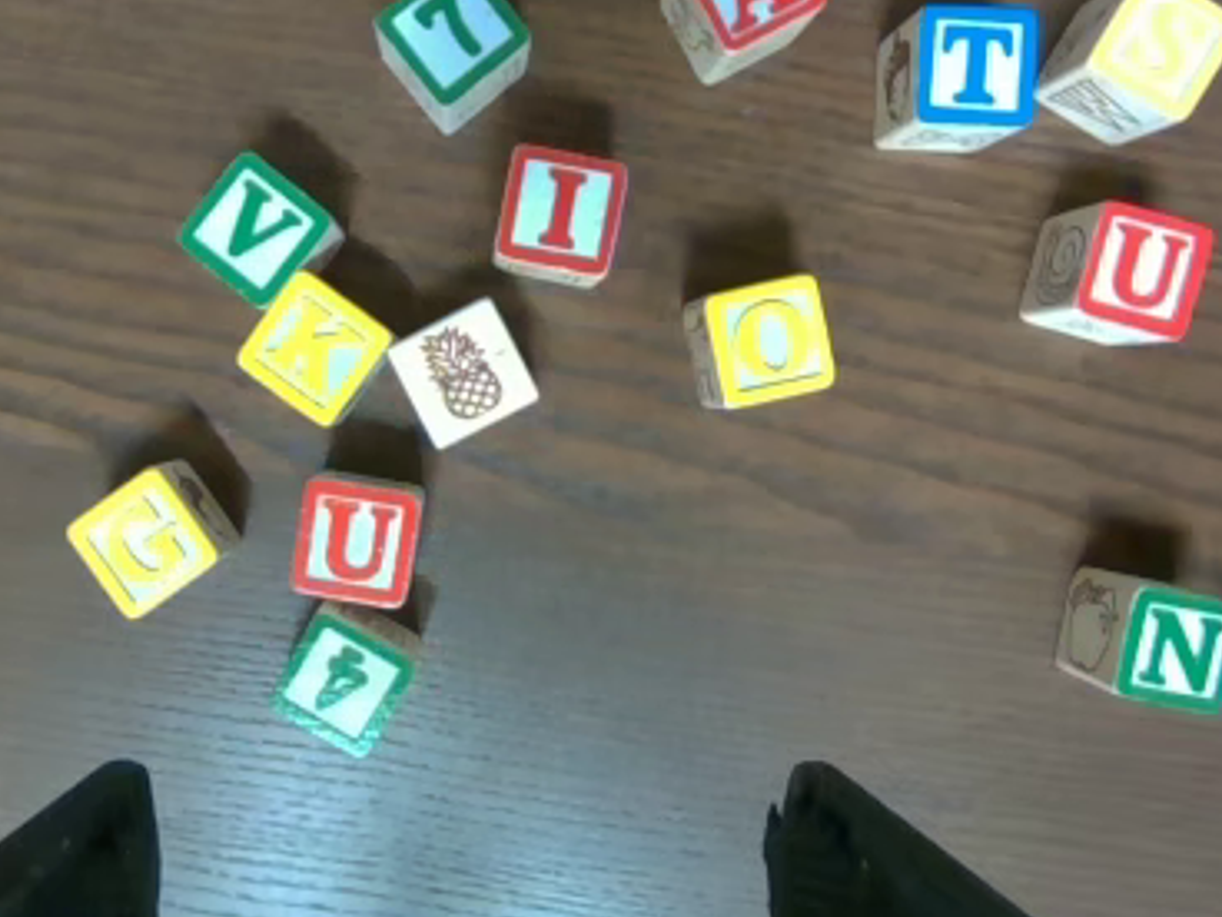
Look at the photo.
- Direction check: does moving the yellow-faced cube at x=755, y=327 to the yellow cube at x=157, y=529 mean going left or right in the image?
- Left.
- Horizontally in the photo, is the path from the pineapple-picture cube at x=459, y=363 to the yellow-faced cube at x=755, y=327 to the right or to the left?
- Right.
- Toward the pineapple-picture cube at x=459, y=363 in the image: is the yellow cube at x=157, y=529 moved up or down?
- Up.
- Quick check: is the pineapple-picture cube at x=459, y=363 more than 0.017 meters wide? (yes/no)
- Yes.
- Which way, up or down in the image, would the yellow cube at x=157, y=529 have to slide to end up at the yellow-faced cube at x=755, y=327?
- Up.
